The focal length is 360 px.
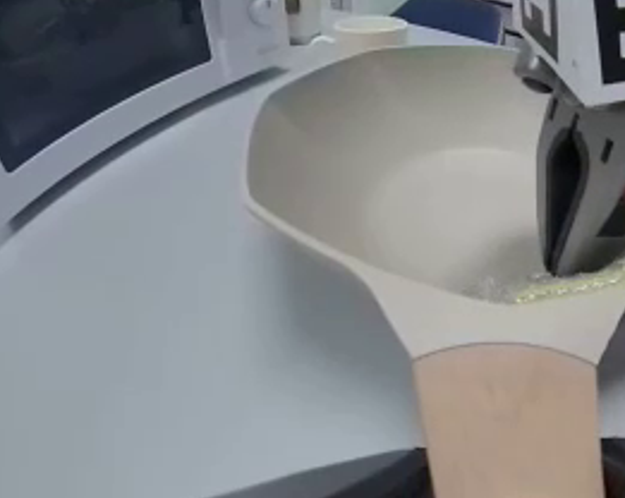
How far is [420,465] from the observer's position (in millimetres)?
90

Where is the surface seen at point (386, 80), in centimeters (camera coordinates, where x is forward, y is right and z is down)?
(30.5, 5.5, -14.9)

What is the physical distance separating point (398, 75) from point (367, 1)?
1.661 meters

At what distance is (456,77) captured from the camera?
11.89 inches

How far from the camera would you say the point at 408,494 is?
0.084 meters

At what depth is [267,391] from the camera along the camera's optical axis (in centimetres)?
21.3

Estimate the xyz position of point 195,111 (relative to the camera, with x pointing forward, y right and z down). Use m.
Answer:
(0.523, -0.168, -0.182)

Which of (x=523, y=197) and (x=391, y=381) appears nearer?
(x=391, y=381)

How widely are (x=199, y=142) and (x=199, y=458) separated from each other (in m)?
0.350

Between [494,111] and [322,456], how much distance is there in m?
0.316

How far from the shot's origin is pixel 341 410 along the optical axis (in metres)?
0.191

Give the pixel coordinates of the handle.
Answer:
(508, 432)

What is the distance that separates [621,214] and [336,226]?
187 mm

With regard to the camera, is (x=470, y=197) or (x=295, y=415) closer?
(x=295, y=415)

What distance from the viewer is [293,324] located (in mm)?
239

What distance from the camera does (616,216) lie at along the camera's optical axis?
0.141 metres

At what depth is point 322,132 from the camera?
0.289 metres

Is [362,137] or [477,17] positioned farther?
[477,17]
